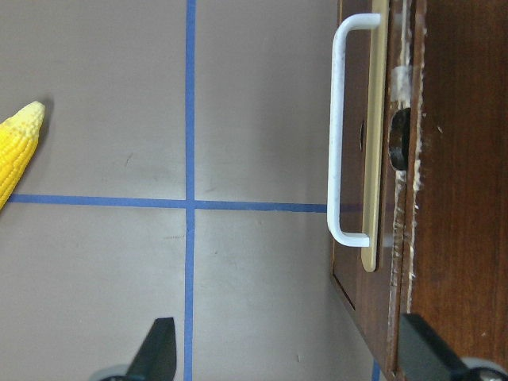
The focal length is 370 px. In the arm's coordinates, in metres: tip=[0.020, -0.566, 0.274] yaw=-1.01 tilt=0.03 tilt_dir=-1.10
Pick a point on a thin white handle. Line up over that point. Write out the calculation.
Thin white handle: at (359, 21)
Spot straight below the gripper: (260, 213)
Gap right in the image ≈ 0.067 m
Gap up in the image ≈ 0.162 m
Image right, in the arm's axes = (cos(yaw), sin(yaw)) = (cos(-1.01), sin(-1.01)) = (0.532, -0.847)
Image up, in the arm's axes = (-sin(yaw), cos(yaw)) = (0.847, 0.532)
Move = gap right × image right + gap up × image up = 0.067 × (0.532, -0.847) + 0.162 × (0.847, 0.532) = (0.173, 0.029) m
Goal = tip + move = (0.020, -0.566) + (0.173, 0.029) = (0.193, -0.537) m
Distance to move = √(0.173² + 0.029²) = 0.175 m
Lined up already (within 0.02 m)? 0.175 ≥ 0.02, so no
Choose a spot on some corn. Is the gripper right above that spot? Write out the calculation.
Corn: at (20, 128)
Spot straight below the gripper: (260, 213)
Gap right in the image ≈ -0.251 m
Gap up in the image ≈ 0.104 m
Image right, in the arm's axes = (cos(yaw), sin(yaw)) = (cos(-1.01), sin(-1.01)) = (0.532, -0.847)
Image up, in the arm's axes = (-sin(yaw), cos(yaw)) = (0.847, 0.532)
Move = gap right × image right + gap up × image up = -0.251 × (0.532, -0.847) + 0.104 × (0.847, 0.532) = (-0.045, 0.268) m
Goal = tip + move = (0.020, -0.566) + (-0.045, 0.268) = (-0.025, -0.298) m
Distance to move = √((-0.045)² + 0.268²) = 0.272 m
Lined up (within 0.02 m)? 0.272 ≥ 0.02, so no
